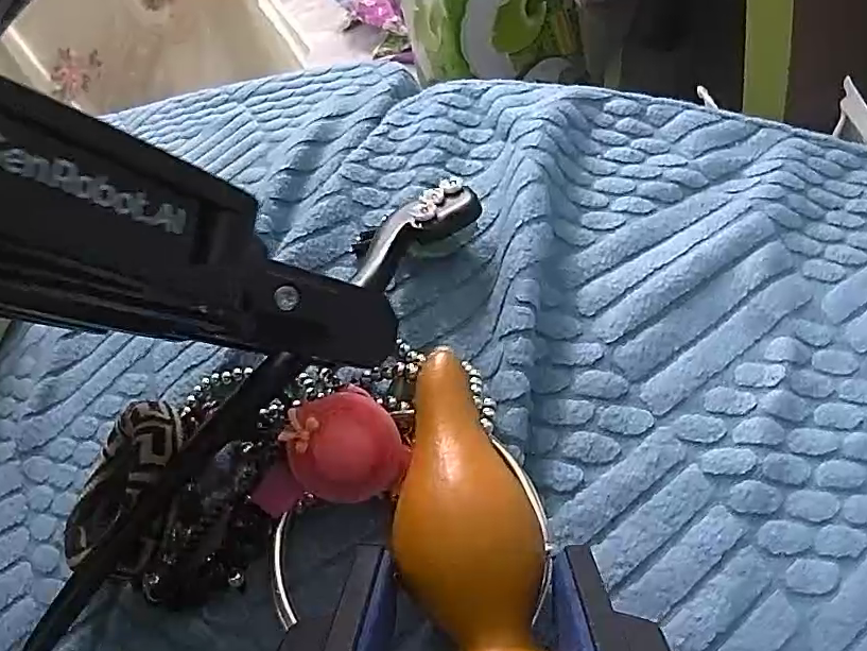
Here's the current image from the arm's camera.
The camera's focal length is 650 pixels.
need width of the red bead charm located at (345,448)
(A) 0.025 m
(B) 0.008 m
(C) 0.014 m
(A) 0.025 m
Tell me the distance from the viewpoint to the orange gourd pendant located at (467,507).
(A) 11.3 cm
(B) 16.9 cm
(A) 11.3 cm
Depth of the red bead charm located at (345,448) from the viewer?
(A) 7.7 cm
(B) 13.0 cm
(B) 13.0 cm
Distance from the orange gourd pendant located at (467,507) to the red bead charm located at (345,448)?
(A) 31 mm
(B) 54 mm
(A) 31 mm
